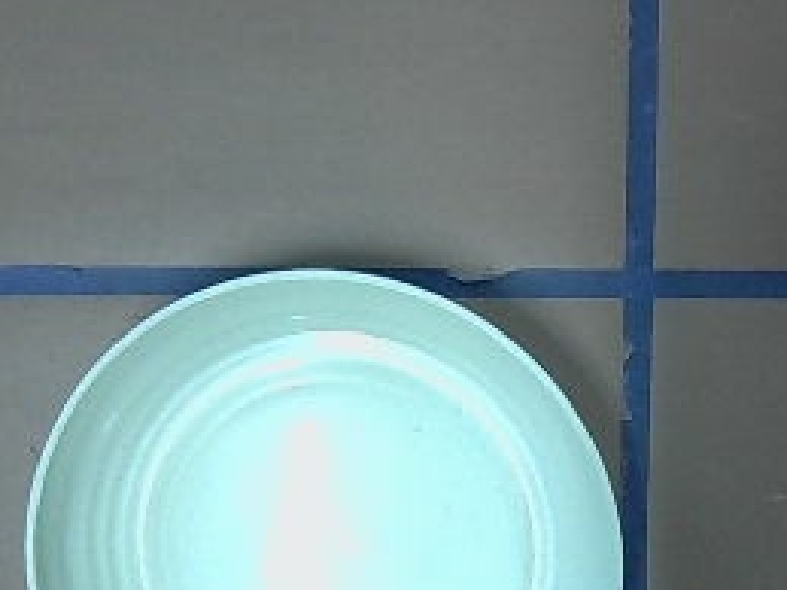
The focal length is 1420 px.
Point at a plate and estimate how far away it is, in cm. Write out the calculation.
Pixel: (326, 524)
Edge pixels: (28, 558), (618, 558)
Span in pixels = 618 - 28 = 590 px
Physical span: about 19.6 cm
Depth = focal length * physical span / span in pixels = 1420 * 19.6 / 590 = 47.2 cm
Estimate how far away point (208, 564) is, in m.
0.487
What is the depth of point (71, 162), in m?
0.467
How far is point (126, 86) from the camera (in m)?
0.462
